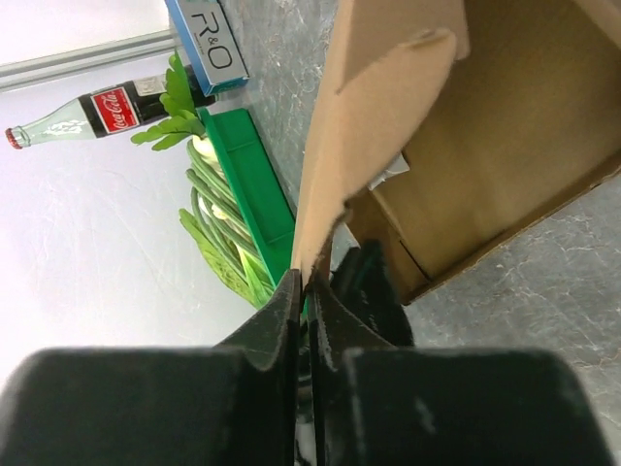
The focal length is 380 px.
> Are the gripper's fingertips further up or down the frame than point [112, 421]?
Up
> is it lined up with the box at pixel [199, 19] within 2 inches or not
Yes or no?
No
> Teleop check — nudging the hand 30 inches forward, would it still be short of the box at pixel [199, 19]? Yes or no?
No
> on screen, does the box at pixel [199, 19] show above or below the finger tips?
Above
